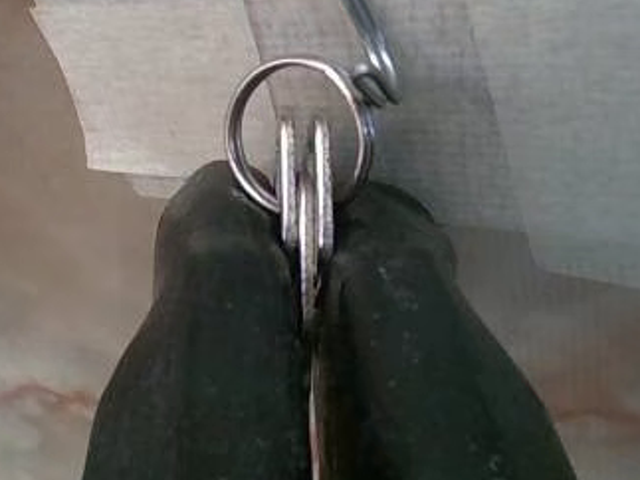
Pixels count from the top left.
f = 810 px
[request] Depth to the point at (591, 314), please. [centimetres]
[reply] 11 centimetres from the camera.
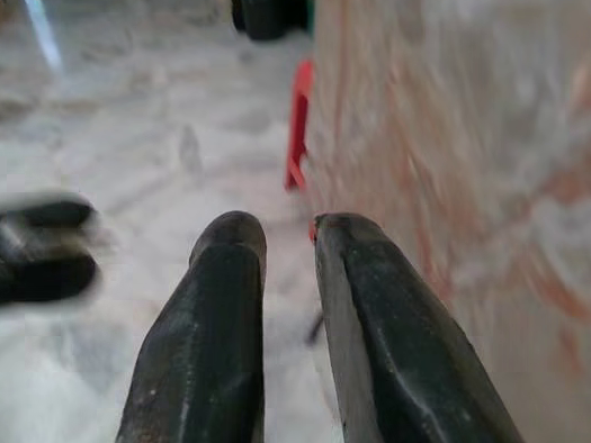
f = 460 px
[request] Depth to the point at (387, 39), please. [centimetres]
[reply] 55 centimetres from the camera.
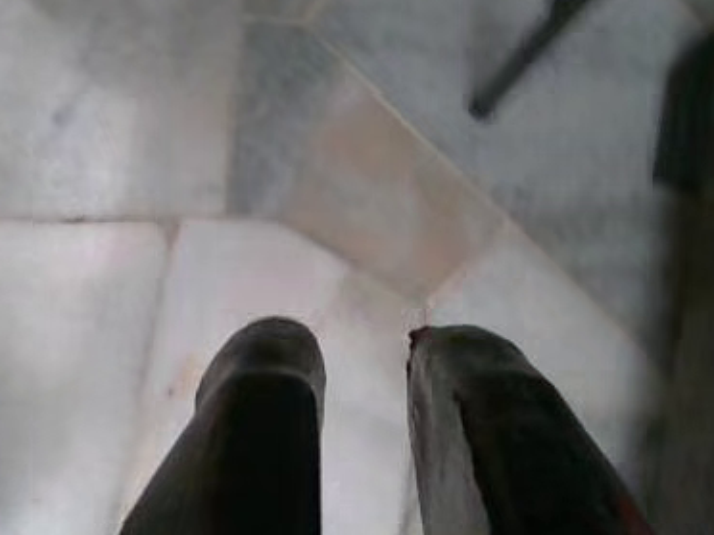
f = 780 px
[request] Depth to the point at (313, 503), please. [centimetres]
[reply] 7 centimetres from the camera.
